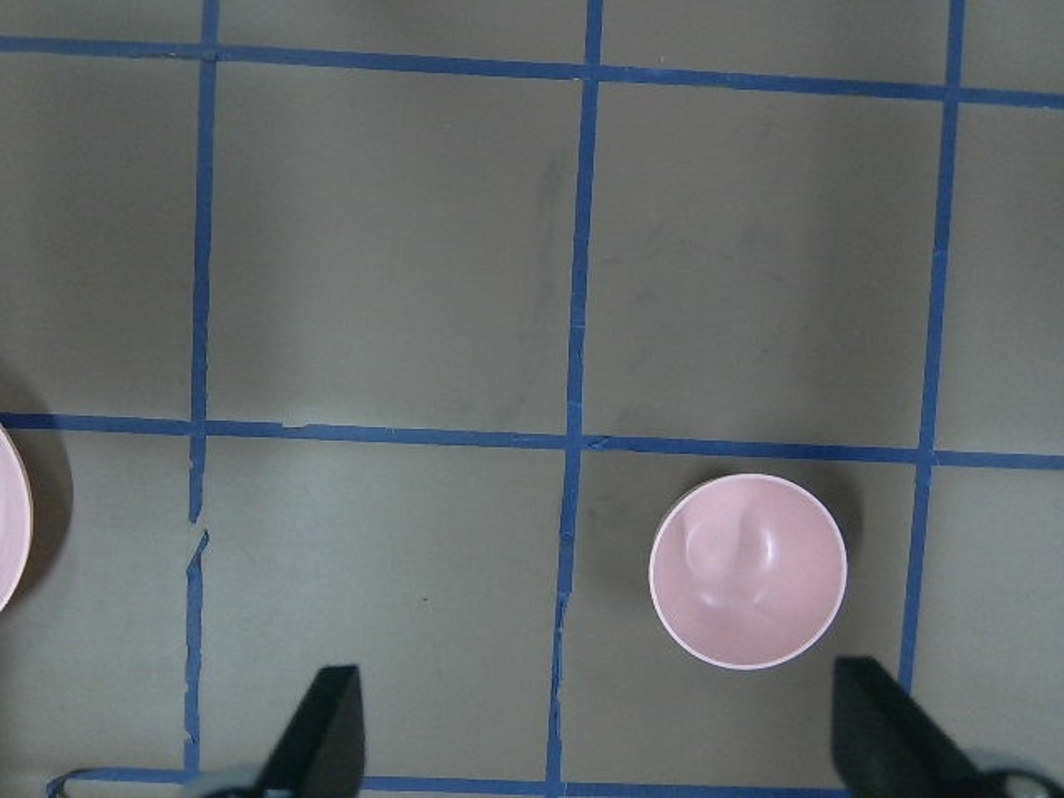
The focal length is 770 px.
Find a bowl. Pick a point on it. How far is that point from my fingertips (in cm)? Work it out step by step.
Where the fingertips would meet: at (592, 679), depth: about 16.0 cm
Bowl: at (748, 556), depth: about 51.1 cm
Ahead = object depth - fingertip depth = 51.1 - 16.0 = 35.1 cm
Right of the fingertips: about 13.0 cm
Down from the fingertips: about 4.5 cm
Straight-line distance = sqrt(ahead^2 + right^2 + down^2) = sqrt(35.1^2 + 13.0^2 + 4.5^2) = 37.7 cm
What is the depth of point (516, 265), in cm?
49.5
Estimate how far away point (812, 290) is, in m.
0.501
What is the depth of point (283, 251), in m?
0.490
